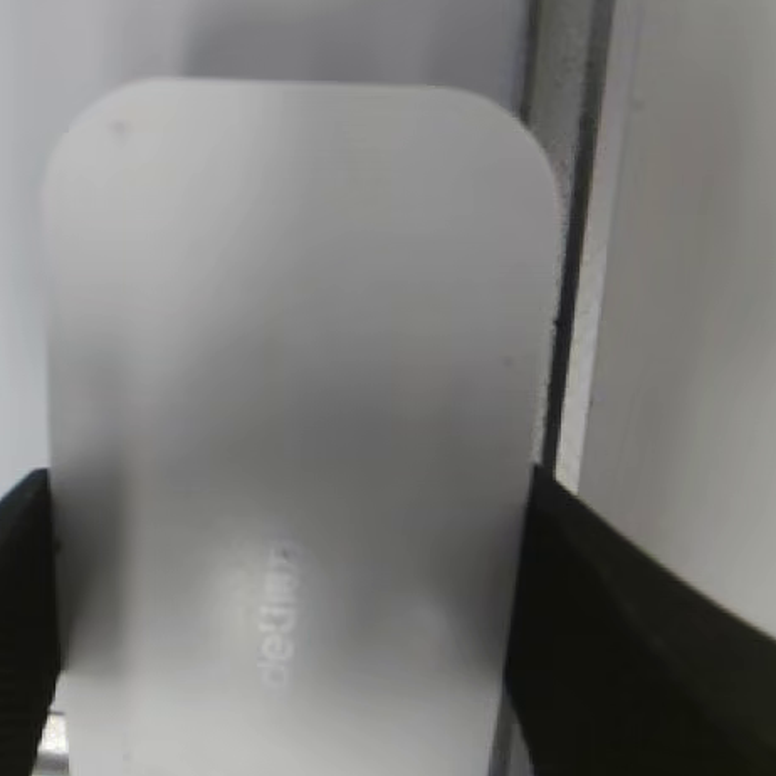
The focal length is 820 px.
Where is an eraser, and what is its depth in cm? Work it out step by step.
Pixel: (294, 424)
Edge pixels: (52, 428), (533, 428)
Span in the image = 533 − 52 = 481 px
Real span ≈ 5.9 cm
Depth = focal length × real span / span in the image = 820 × 5.9 / 481 = 10.1 cm
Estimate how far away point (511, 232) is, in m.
0.10
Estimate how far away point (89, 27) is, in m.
0.15
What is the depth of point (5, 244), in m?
0.17
